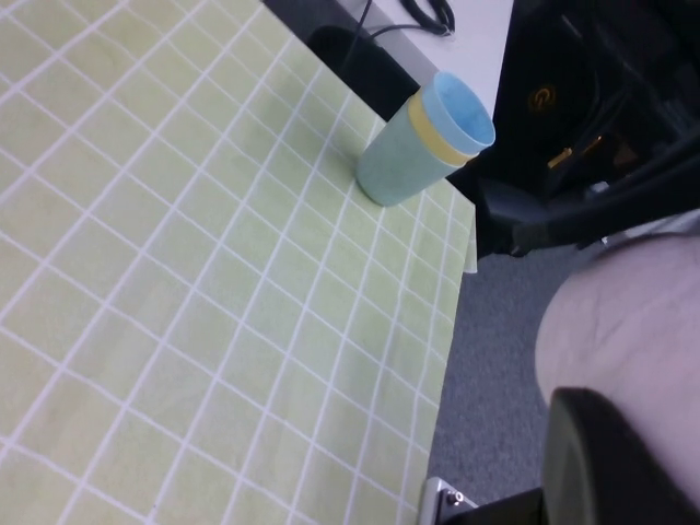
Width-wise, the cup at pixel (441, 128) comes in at 6.5 cm.
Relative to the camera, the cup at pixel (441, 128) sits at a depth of 51.7 cm.
